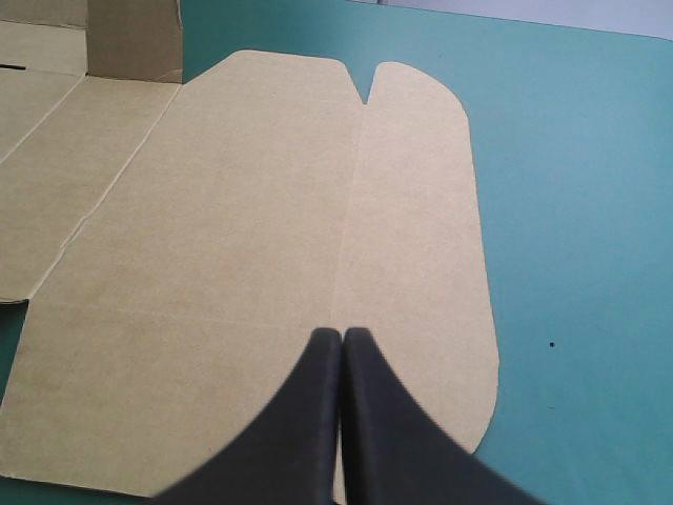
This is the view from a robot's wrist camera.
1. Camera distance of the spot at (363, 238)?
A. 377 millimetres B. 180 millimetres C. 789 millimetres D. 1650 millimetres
A
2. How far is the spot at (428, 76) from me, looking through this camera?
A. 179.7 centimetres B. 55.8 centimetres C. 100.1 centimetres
B
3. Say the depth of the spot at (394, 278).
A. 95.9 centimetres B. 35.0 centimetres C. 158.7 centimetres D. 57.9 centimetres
B
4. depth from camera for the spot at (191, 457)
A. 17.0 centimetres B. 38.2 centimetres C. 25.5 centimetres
C
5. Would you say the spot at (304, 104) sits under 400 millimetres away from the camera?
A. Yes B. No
B
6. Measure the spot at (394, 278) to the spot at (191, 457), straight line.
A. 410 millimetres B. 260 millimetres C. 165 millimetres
C
